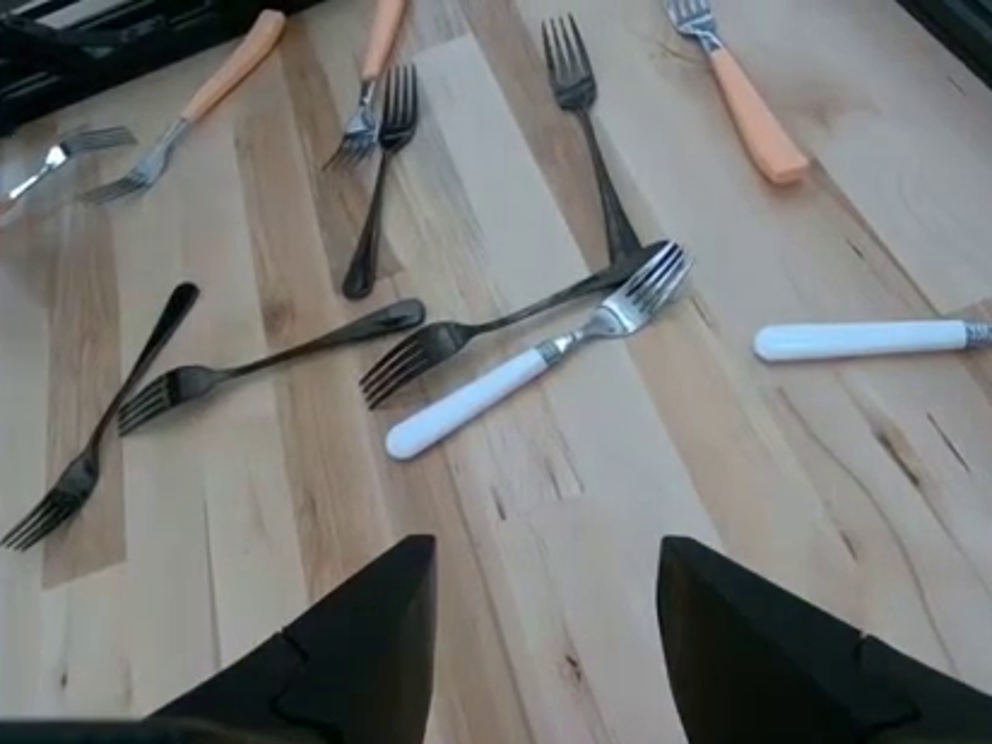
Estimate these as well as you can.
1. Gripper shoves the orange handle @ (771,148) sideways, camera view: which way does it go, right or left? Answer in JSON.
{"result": "right"}
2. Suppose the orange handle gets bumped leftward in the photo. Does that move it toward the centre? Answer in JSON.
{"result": "yes"}
